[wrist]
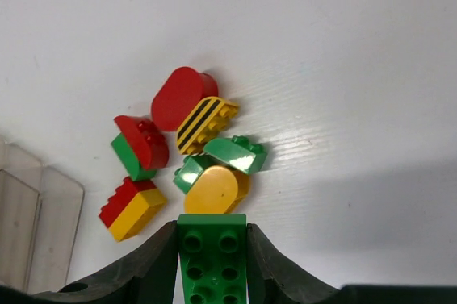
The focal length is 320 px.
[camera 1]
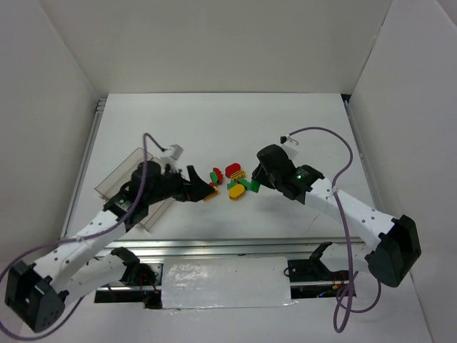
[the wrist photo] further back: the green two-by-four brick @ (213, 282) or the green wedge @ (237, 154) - the green wedge
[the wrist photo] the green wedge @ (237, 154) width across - 2.8 cm
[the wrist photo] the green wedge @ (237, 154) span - 4.9 cm
